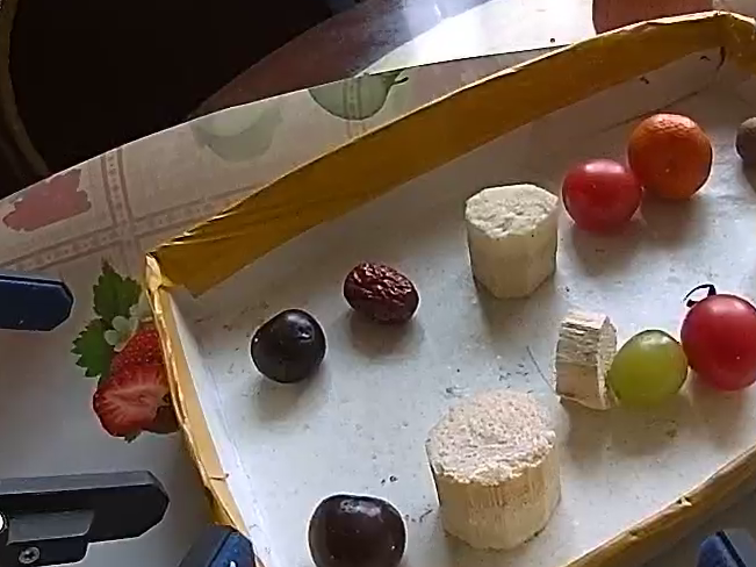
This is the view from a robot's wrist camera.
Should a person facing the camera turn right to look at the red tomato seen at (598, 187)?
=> No
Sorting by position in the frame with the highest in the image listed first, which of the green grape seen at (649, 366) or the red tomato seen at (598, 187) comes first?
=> The red tomato
